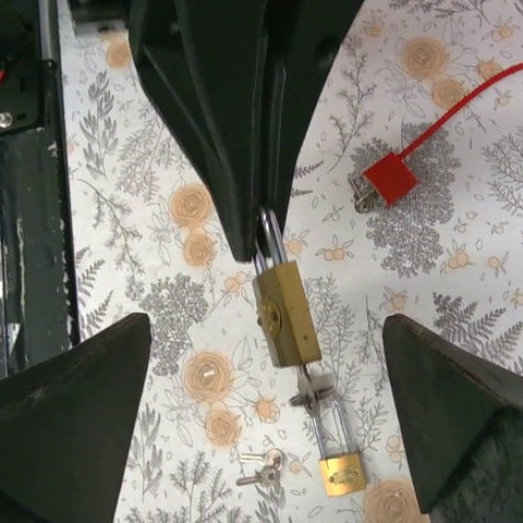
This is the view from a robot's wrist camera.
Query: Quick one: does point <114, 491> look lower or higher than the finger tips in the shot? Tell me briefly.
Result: In the shot, point <114, 491> appears lower than the finger tips.
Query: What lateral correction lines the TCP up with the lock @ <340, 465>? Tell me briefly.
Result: Relative to the jaws, the side-to-side position of the lock @ <340, 465> is 5.3 cm right.
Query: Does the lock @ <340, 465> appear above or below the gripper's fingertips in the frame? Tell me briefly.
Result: In the frame, the lock @ <340, 465> is below the gripper's fingertips.
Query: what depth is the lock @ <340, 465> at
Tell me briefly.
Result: In camera coordinates, the lock @ <340, 465> has a depth of 34.5 cm.
